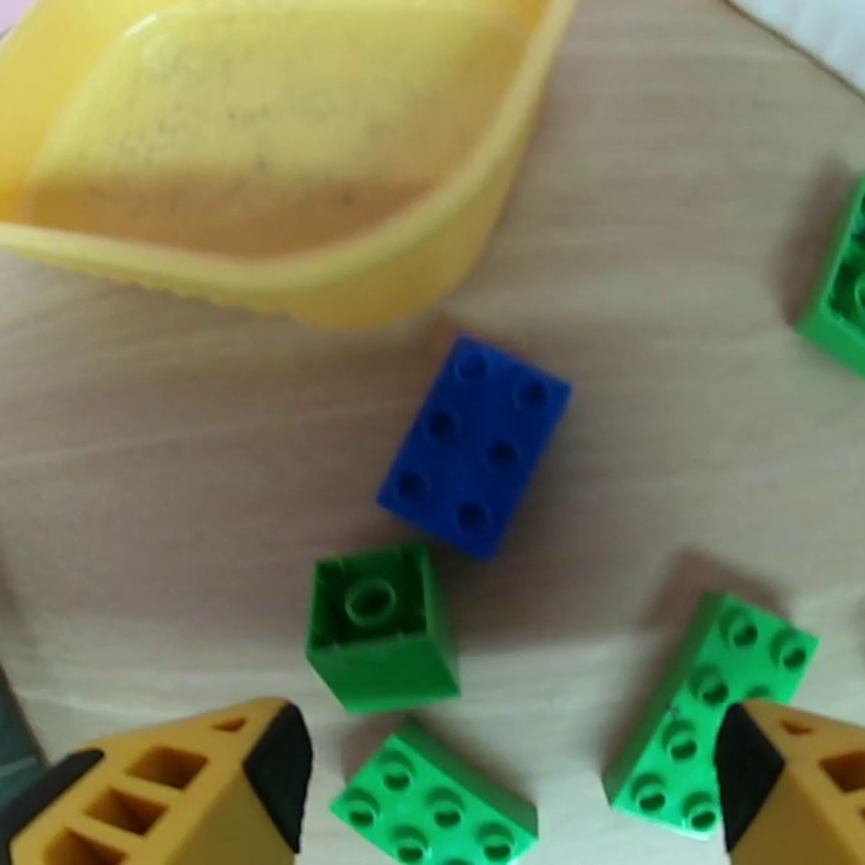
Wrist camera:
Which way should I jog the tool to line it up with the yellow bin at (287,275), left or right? Left
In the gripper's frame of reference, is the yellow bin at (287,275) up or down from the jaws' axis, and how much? Up: 6.3 cm
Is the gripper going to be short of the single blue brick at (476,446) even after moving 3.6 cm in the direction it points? Yes
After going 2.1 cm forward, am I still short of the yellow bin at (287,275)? Yes
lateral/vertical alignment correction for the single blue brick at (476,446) Left: 1.0 cm / up: 1.6 cm
